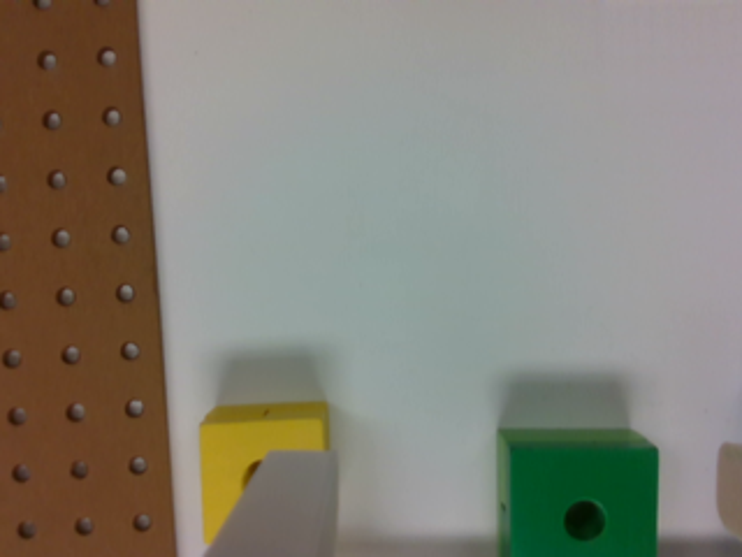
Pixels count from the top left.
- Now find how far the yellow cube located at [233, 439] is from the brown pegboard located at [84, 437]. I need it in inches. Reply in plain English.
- 2.9 inches or so.
